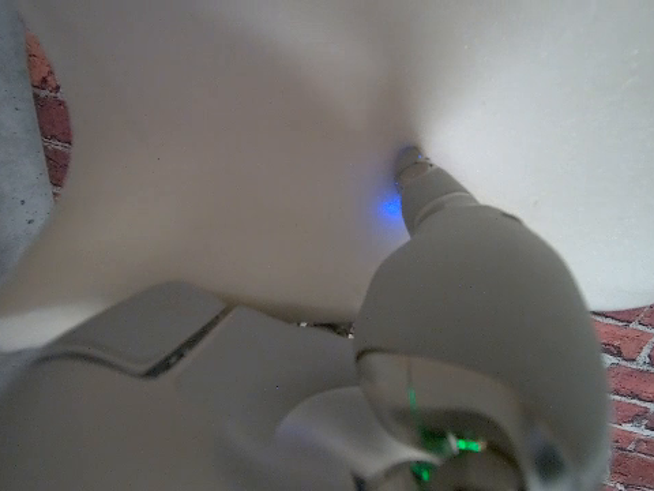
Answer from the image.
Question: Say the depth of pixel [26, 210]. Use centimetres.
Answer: 56.2

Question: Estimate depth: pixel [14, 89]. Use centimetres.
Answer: 51.3

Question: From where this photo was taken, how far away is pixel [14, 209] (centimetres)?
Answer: 54.4

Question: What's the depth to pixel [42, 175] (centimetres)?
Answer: 57.7

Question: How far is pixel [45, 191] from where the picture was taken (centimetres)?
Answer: 58.5

